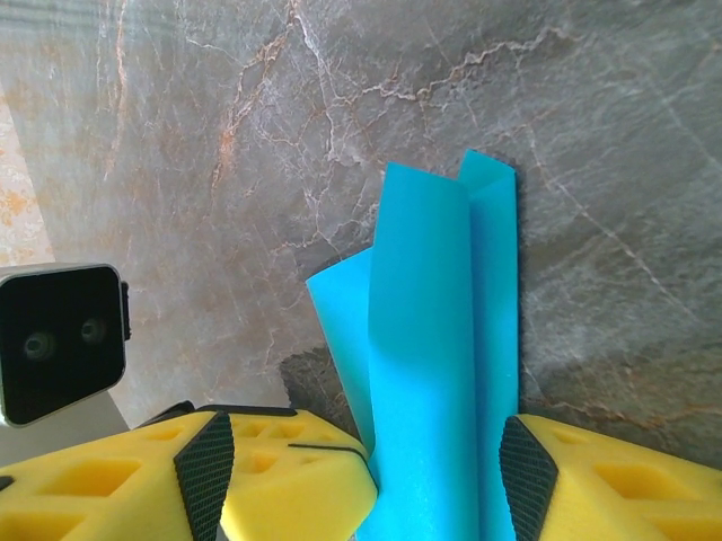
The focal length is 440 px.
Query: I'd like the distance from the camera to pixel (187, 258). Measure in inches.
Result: 9
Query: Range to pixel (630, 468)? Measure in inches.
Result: 3
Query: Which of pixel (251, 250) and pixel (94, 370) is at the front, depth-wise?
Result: pixel (94, 370)
